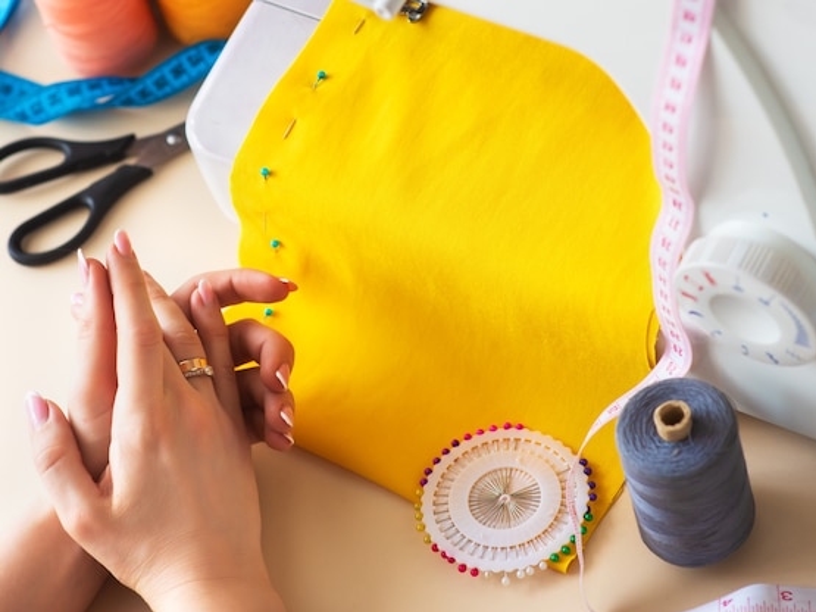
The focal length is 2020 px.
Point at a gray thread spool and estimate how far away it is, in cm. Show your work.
Position in the image: (685, 471)
Edge pixels: (665, 380), (707, 564)
Size in the image = √((707 - 665)² + (564 - 380)²) = 189 px
Physical size ≈ 7.9 cm
Distance from the camera = focal length × physical size / size in the image = 2020 × 7.9 / 189 = 84.4 cm
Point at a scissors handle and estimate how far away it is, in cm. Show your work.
Position in the image: (78, 200)
Edge pixels: (13, 259), (146, 166)
Size in the image = √((146 - 13)² + (259 - 166)²) = 162 px
Physical size ≈ 8.5 cm
Distance from the camera = focal length × physical size / size in the image = 2020 × 8.5 / 162 = 106.0 cm
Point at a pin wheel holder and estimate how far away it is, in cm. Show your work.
Position in the image: (502, 502)
Edge pixels: (416, 520), (593, 484)
Size in the image = √((593 - 416)² + (520 - 484)²) = 181 px
Physical size ≈ 8.2 cm
Distance from the camera = focal length × physical size / size in the image = 2020 × 8.2 / 181 = 91.5 cm
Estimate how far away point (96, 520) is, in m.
0.876
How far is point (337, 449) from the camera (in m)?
0.946
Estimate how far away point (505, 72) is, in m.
0.945
